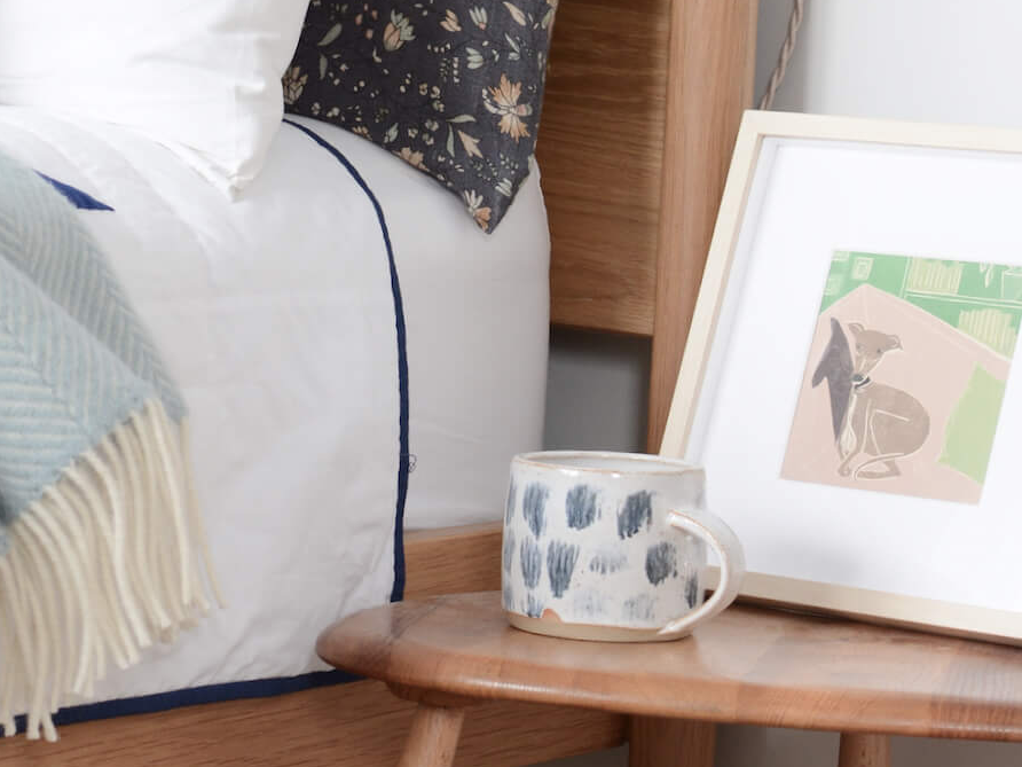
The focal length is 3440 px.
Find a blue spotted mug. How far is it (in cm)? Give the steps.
Location: (612, 547)
Edges: (502, 529), (746, 568)
Apparent span = sqrt((746 - 502)^2 + (568 - 529)^2) = 247 px
Physical span ≈ 12.4 cm
Distance from the camera = focal length * physical span / apparent span = 3440 * 12.4 / 247 = 172.7 cm
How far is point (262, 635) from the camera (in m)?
1.77
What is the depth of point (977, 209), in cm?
184.6
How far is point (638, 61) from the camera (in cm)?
207.3
